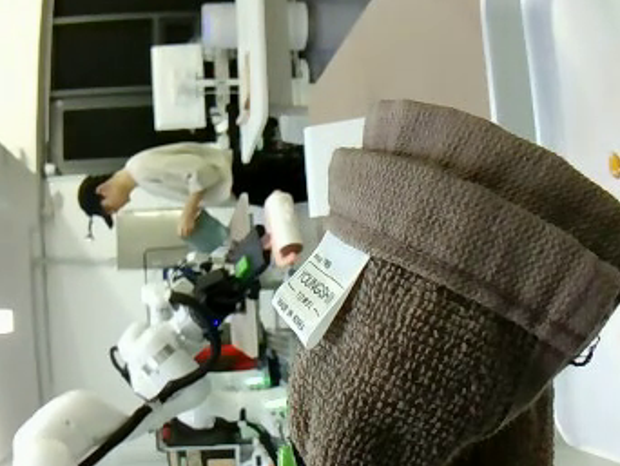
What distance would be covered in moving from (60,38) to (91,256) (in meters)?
2.103

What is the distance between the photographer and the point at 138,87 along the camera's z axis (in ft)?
19.298

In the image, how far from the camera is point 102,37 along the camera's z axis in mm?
5868

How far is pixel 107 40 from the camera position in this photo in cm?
587.4

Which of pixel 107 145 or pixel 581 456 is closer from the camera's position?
pixel 581 456

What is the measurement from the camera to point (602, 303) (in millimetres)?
106

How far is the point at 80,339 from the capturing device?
5.604 meters

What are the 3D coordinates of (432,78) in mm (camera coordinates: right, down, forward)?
(117, -149, 621)

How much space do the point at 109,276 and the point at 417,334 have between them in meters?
5.896

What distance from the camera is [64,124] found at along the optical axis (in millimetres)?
5784

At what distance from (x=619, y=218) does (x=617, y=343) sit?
0.892 feet

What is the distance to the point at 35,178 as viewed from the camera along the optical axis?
565.7 centimetres

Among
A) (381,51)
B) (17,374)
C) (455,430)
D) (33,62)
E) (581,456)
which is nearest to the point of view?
(455,430)

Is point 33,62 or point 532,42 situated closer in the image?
point 532,42

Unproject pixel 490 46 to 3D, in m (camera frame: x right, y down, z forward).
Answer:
(0.125, -0.131, 0.439)

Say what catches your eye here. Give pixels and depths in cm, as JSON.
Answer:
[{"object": "brown cloth", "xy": [455, 309], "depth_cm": 10.9}]

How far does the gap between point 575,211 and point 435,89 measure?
519mm

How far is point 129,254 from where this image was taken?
5.749 m
